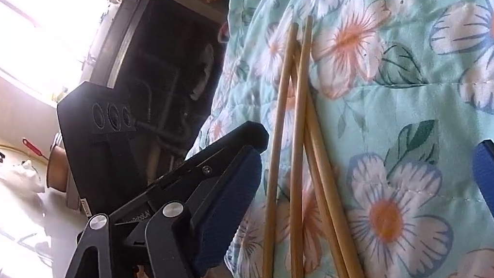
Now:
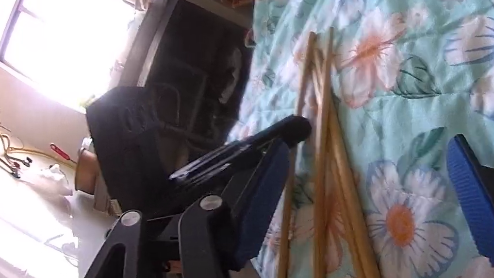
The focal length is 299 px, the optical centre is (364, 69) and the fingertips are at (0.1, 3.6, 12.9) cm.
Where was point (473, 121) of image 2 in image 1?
[465, 113]
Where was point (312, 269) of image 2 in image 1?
[290, 270]
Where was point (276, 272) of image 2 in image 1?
[250, 273]
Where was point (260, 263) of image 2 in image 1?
[233, 263]
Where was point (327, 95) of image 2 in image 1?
[304, 86]
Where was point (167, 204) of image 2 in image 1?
[133, 209]
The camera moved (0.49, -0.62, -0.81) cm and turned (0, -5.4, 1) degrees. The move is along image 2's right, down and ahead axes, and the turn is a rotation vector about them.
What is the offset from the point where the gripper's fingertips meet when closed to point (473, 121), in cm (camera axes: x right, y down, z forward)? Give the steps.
Same point in image 1: (465, 113)
Lens distortion: too large to triangulate
Depth ≈ 12.3 cm
Right of the camera ≈ 4.8 cm
Down from the camera ≈ 2.3 cm
Offset = (right, down, depth) - fingertips = (4.8, 2.3, 12.3) - (0.1, 3.6, 12.9) = (4.7, -1.3, -0.6) cm
Between the fingers? maybe
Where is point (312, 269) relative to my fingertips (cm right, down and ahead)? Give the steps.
Same point in image 1: (290, 270)
Lens distortion: too large to triangulate
Depth ≈ 15.3 cm
Right of the camera ≈ -3.2 cm
Down from the camera ≈ 12.4 cm
Offset = (right, down, depth) - fingertips = (-3.2, 12.4, 15.3) - (0.1, 3.6, 12.9) = (-3.3, 8.8, 2.4) cm
Between the fingers? no
